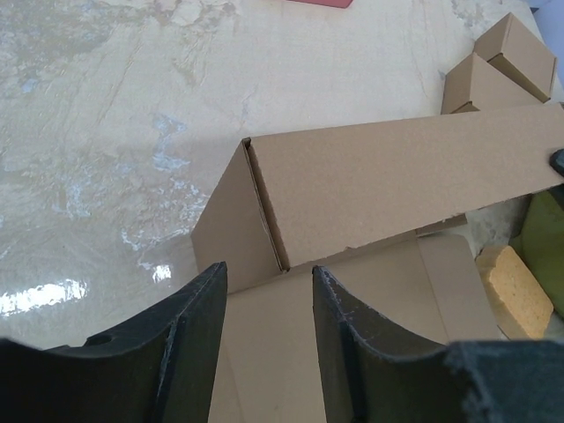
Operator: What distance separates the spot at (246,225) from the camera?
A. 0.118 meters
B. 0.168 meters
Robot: B
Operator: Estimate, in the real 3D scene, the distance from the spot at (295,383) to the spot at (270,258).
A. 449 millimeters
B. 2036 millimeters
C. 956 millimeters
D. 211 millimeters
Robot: D
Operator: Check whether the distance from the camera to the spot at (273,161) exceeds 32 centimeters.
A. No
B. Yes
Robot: A
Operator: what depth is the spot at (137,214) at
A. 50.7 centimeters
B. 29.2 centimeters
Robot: B
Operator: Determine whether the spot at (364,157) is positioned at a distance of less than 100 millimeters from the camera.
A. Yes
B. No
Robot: B
